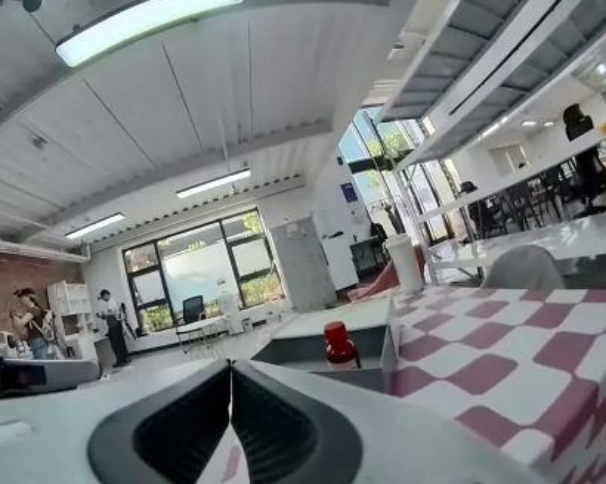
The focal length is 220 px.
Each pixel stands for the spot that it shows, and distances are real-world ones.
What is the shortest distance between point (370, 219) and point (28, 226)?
7.012 metres

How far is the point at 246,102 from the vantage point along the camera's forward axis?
2324mm

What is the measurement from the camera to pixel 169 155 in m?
2.540

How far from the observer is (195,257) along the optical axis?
13.823 feet

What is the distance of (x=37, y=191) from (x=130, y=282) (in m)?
2.746

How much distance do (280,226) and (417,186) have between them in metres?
4.264

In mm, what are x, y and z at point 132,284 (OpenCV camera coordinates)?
(-3569, 910, 3771)

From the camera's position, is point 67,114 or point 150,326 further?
point 150,326

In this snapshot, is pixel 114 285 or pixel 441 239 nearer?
pixel 114 285

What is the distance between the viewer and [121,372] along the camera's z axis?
260.4cm

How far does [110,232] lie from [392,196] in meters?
6.774

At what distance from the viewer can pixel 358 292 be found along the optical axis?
207.5 cm

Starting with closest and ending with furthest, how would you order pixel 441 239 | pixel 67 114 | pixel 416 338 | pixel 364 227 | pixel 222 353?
pixel 416 338
pixel 67 114
pixel 222 353
pixel 364 227
pixel 441 239

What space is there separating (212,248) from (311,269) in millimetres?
2063

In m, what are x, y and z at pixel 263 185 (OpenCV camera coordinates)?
(-0.823, -1.261, 4.819)

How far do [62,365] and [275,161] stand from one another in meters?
4.254

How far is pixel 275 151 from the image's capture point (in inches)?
145.53

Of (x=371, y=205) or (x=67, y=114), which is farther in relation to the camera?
(x=371, y=205)

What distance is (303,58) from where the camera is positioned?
2039 millimetres

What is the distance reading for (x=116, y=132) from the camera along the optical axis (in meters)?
1.708

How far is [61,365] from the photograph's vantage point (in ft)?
0.372

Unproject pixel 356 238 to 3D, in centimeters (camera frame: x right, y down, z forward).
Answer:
(121.9, -8.5, 522.7)

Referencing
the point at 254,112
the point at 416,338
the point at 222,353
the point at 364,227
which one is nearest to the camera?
the point at 416,338
